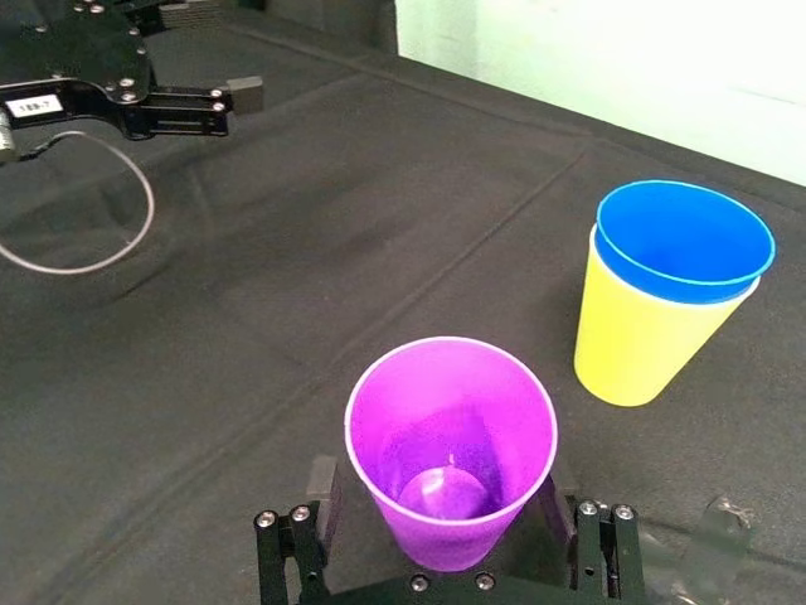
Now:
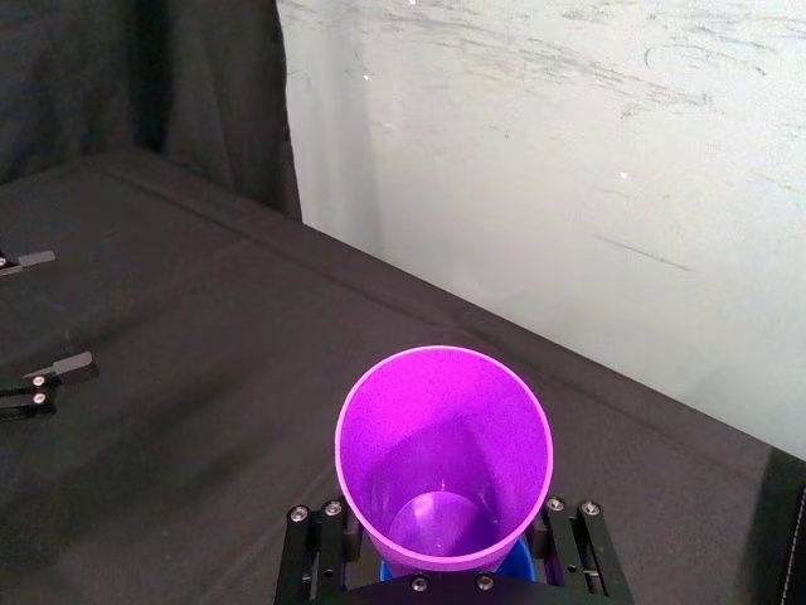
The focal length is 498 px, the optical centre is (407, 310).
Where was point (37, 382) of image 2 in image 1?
[214, 94]
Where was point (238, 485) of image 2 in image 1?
[386, 250]
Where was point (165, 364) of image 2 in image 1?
[299, 163]
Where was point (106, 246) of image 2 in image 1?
[226, 78]
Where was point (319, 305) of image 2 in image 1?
[445, 122]
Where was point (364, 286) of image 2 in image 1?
[490, 108]
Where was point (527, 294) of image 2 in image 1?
hidden
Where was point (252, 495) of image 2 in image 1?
[401, 258]
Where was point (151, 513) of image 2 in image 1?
[304, 267]
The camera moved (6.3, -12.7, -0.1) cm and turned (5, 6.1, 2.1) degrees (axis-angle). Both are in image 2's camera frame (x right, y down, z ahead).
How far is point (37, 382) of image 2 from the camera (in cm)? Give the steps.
Same point in image 1: (214, 94)
Lens distortion: small
Corrected for the turn = (214, 94) rotated by (-5, -6.1, -2.1) degrees = (151, 143)
Shift in y = 143 - 382 = -239 px
Pixels from centre = 143 - 310 = -167 px
Depth = (focal length * move down - pixels from centre * move ahead) / shift = (498 * (-12.7) - (-167) * (-0.1)) / (-239) = (-6324.6 - 16.7) / (-239) = -6341.3 / (-239) = 26.5 cm
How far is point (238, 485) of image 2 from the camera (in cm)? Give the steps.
Same point in image 1: (386, 250)
Lens distortion: small
Corrected for the turn = (386, 250) rotated by (-5, -6.1, -2.1) degrees = (331, 295)
Shift in y = 295 - 485 = -190 px
Pixels from centre = 295 - 310 = -15 px
Depth = (focal length * move down - pixels from centre * move ahead) / shift = (498 * (-12.7) - (-15) * (-0.1)) / (-190) = (-6324.6 - 1.5) / (-190) = -6326.1 / (-190) = 33.3 cm
